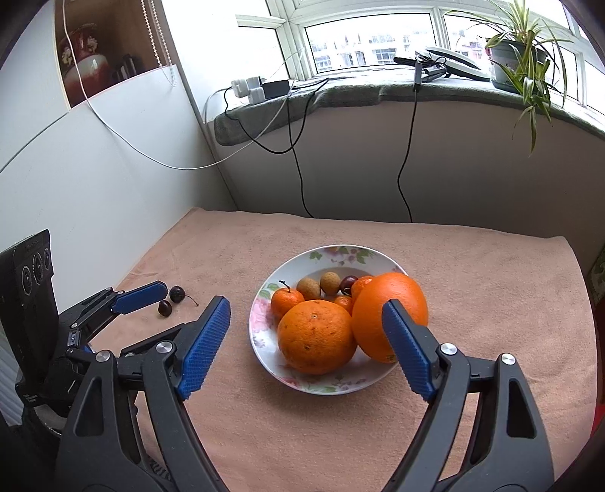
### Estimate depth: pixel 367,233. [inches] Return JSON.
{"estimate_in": 13.2}

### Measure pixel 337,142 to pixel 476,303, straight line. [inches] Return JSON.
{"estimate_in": 14.3}

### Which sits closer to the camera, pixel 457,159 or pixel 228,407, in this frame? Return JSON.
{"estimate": "pixel 228,407"}

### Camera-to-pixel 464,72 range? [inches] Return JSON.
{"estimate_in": 14.6}

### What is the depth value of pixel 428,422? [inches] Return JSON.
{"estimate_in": 1.6}

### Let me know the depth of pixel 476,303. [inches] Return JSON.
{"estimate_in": 8.0}

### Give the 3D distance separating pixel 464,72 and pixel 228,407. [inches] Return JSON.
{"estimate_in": 31.5}

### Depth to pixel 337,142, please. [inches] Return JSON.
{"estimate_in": 16.5}

